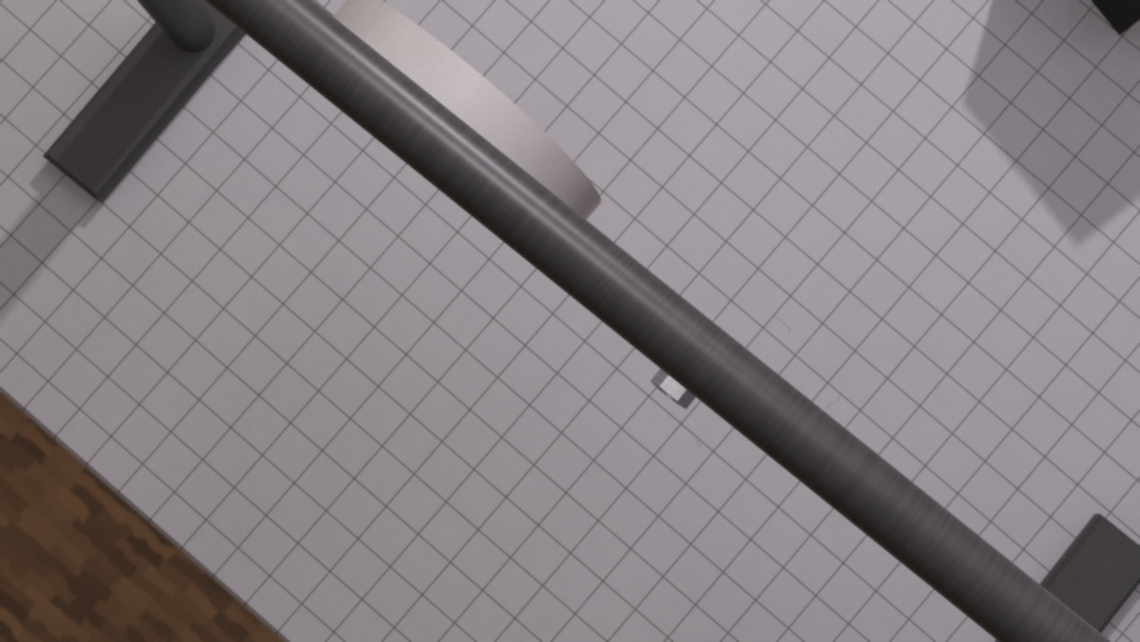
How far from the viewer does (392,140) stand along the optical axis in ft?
1.804

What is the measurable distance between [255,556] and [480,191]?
334 millimetres

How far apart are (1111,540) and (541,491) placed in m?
0.234

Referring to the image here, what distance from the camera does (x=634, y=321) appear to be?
543 mm

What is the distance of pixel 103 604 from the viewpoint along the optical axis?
4.927ft

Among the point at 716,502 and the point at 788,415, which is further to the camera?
the point at 716,502

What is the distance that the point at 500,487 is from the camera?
0.835 m

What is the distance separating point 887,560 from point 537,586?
145 mm

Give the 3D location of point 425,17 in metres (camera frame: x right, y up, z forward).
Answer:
(-0.061, 0.129, 0.853)

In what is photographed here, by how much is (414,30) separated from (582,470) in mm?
306

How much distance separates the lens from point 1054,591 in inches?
32.26

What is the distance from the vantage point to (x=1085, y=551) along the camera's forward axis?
2.693ft

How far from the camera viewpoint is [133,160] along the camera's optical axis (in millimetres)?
841

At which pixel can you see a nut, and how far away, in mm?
(673,389), 644 mm

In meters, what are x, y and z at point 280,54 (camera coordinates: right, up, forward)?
(-0.080, 0.073, 0.553)

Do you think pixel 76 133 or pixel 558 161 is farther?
pixel 76 133

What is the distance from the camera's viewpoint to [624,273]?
543 millimetres

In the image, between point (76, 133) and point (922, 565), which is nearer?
point (922, 565)
